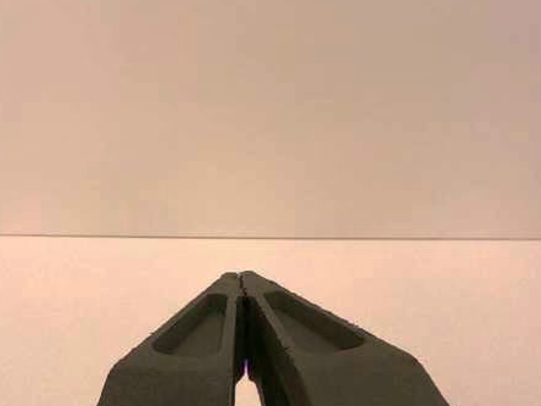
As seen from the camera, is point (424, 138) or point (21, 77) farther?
point (424, 138)

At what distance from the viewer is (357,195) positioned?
675 mm

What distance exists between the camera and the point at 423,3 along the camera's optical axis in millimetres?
544

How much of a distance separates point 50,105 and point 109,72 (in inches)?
3.08

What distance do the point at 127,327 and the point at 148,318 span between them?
2.5 centimetres

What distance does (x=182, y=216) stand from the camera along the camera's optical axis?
66.1 cm

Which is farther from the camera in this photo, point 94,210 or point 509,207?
point 509,207

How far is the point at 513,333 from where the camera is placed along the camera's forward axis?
0.611 meters

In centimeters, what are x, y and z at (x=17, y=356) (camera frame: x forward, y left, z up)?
(50.6, 25.5, -15.6)

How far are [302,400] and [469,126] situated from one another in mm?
610

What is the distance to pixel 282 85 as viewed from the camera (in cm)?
57.7

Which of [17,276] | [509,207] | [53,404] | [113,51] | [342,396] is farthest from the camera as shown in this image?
[509,207]

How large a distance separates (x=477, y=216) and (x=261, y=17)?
1.276ft

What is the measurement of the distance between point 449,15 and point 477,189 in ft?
0.766

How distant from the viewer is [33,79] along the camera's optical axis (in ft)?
1.760

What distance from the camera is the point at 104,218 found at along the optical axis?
25.53 inches

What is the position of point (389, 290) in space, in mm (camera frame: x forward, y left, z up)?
(644, -137, -104)

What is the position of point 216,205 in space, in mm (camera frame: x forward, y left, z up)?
(658, 69, -3)

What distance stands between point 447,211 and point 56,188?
493mm

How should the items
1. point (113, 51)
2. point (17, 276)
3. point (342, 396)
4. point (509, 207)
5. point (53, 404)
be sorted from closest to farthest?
point (342, 396) < point (53, 404) < point (113, 51) < point (17, 276) < point (509, 207)

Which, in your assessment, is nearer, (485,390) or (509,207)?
(485,390)

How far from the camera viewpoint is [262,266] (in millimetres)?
653

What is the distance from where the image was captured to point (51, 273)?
60.2 cm
